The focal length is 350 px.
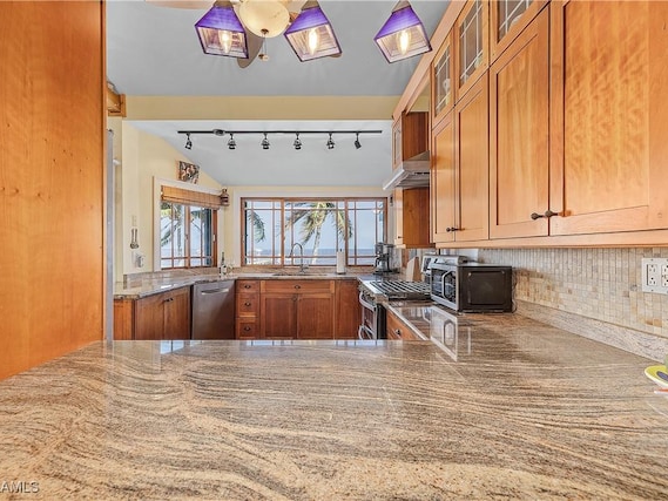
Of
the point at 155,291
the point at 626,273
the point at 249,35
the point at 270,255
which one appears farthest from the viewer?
the point at 270,255

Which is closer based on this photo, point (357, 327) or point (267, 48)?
point (267, 48)

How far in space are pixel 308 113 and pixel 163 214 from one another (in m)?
1.97

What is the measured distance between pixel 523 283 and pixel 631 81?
1139 mm

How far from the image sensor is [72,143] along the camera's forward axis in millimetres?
1014

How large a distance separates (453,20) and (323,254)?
3517 mm

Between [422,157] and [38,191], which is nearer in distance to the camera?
[38,191]

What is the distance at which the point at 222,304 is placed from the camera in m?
4.06

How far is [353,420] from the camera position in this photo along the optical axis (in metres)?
0.61

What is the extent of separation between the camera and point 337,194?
193 inches

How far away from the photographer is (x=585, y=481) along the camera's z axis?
0.46 m

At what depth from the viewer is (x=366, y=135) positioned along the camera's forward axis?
3.68 meters

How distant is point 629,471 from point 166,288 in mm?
3193

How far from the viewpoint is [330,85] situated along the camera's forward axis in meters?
3.01

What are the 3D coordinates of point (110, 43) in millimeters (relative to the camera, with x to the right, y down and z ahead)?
(-1626, -1505, 2551)

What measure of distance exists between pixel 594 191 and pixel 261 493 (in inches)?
37.5

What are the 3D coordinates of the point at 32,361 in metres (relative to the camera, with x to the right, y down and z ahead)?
(-0.75, 0.28, 0.87)

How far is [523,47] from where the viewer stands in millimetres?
1150

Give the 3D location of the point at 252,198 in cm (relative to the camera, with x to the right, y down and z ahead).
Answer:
(-113, -72, 490)

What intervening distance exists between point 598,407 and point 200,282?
364 cm

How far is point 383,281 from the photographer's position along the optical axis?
3421mm

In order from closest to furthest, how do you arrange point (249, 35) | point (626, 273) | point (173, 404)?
point (173, 404), point (626, 273), point (249, 35)

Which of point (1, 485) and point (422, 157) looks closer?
point (1, 485)
